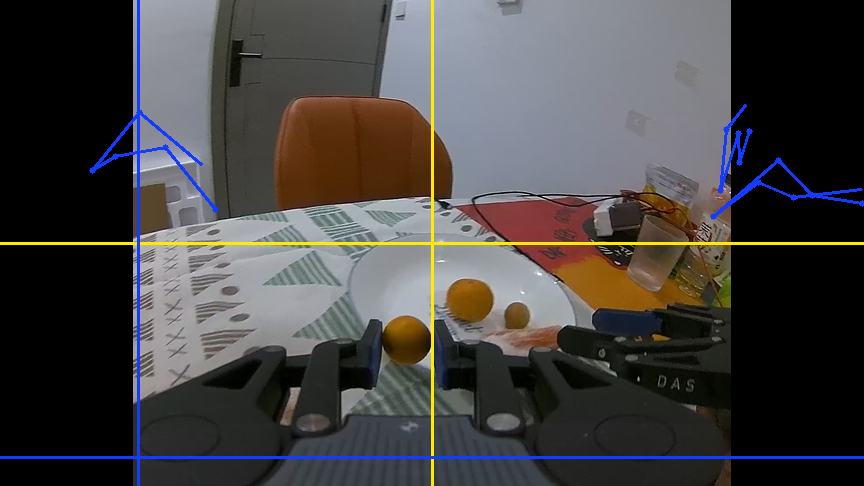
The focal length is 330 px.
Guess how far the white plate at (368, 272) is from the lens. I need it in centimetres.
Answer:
29.2
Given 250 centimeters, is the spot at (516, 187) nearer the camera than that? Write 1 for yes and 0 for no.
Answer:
1
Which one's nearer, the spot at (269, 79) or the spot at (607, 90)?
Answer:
spot at (607, 90)
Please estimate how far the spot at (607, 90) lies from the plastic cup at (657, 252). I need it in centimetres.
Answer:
54.8
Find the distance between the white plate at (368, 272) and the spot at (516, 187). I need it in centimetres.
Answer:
87.6
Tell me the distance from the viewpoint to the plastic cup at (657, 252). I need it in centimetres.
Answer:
41.0
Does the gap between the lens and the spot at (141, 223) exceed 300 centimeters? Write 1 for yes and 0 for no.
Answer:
0
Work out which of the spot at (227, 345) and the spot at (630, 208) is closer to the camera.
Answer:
spot at (227, 345)
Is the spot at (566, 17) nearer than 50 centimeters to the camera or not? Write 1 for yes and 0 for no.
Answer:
0
